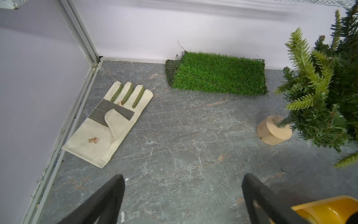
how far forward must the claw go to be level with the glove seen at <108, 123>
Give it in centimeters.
The glove seen at <108, 123> is 24.8 cm ahead.
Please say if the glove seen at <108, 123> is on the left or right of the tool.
Going by the photo, left.
